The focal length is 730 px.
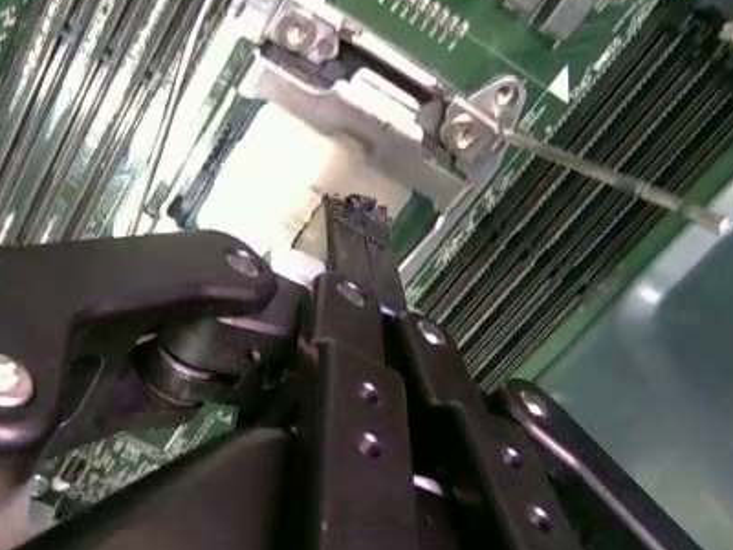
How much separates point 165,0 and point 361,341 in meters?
0.10

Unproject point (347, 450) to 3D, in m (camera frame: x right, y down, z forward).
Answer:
(-0.002, 0.019, 0.080)

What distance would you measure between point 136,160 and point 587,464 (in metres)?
0.12

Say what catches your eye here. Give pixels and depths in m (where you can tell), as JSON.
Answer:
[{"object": "cpu", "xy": [272, 158], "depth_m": 0.172}, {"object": "thin metal locking lever", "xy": [620, 180]}]

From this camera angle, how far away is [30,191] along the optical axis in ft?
0.57

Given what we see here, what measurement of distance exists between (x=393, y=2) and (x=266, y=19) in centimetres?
2.9

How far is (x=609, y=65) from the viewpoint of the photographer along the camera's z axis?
177 millimetres

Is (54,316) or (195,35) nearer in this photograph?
(54,316)

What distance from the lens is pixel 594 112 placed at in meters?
0.18

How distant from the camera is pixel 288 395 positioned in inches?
4.03

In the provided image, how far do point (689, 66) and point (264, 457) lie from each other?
143mm

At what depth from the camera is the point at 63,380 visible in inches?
2.83

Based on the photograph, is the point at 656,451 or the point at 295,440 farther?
the point at 656,451

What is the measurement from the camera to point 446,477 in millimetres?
98

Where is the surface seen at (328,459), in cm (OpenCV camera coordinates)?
(-0.4, 2.0, 7.7)

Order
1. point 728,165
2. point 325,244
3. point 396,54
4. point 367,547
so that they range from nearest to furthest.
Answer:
point 367,547, point 325,244, point 396,54, point 728,165

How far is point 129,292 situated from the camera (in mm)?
91

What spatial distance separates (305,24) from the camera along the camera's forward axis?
16.0 centimetres
